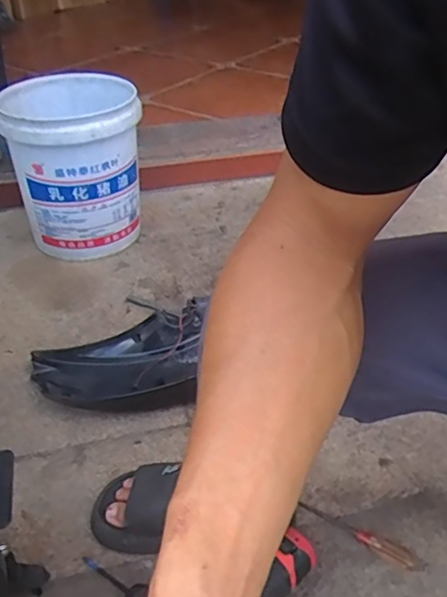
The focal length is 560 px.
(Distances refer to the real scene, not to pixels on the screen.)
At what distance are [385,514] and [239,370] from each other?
56.8 cm

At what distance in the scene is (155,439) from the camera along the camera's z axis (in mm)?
852

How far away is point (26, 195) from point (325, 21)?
3.209 ft

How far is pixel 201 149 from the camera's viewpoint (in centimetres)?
147.2

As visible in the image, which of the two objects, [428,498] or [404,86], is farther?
[428,498]

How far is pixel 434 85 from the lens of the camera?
23.4 centimetres

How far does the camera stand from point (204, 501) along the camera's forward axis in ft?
0.882

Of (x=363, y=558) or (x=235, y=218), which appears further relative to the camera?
(x=235, y=218)

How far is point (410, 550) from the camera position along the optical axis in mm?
724

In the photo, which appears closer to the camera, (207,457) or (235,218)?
(207,457)

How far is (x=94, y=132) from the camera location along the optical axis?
104.4 cm

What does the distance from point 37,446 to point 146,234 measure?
606mm

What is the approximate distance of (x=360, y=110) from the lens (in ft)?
0.829

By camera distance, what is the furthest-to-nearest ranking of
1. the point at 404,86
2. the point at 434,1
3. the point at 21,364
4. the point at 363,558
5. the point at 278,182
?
the point at 21,364, the point at 363,558, the point at 278,182, the point at 404,86, the point at 434,1

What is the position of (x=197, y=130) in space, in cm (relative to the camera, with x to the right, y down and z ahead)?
(-7.3, -47.5, 156.2)

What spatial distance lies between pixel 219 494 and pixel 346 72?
7.98 inches

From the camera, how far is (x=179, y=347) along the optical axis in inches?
38.53

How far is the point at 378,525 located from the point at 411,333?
17.36 inches

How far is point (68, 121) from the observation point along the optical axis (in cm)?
101.4

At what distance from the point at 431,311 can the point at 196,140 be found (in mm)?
1214

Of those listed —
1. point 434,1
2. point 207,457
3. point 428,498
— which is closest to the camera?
point 434,1

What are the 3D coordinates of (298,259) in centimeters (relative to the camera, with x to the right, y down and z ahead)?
(4.2, -2.2, 31.6)

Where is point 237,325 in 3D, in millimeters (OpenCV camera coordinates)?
(8, 15, 310)
